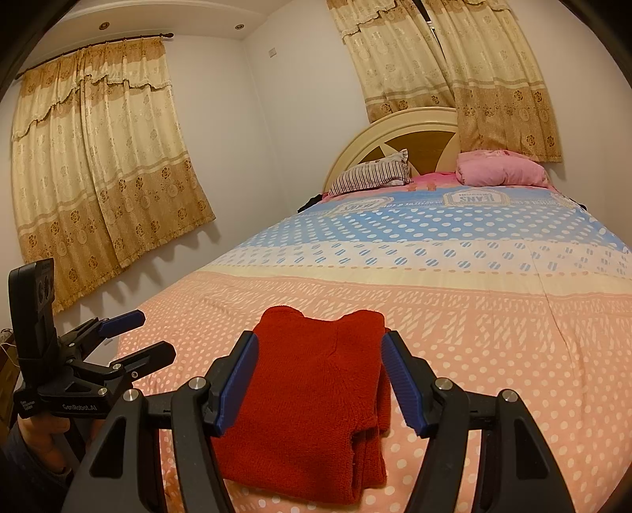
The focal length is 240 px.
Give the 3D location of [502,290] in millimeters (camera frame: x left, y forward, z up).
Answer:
(-326, 342, -33)

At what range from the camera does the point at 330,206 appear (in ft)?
4.568

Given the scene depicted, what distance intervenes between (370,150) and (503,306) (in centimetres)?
180.2

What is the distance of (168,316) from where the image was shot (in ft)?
1.988

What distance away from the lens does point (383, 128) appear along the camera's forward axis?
5.337 feet

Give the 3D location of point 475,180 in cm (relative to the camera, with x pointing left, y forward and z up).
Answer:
(-84.5, 104.8, 49.3)

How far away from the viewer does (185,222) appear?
1.599 metres

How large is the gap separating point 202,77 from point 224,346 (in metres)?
2.395

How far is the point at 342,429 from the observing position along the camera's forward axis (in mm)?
181

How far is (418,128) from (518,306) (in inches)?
66.27

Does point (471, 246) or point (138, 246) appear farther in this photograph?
point (138, 246)

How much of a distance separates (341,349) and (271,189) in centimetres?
230.5

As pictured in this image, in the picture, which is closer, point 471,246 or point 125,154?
point 471,246

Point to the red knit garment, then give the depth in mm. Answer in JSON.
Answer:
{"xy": [312, 395], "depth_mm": 228}

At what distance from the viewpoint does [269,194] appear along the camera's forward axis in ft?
7.584

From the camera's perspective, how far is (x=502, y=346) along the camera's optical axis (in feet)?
0.802

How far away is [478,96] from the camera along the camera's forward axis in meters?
1.075

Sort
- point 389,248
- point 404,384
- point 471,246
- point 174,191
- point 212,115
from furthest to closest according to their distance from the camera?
point 212,115 → point 174,191 → point 389,248 → point 471,246 → point 404,384
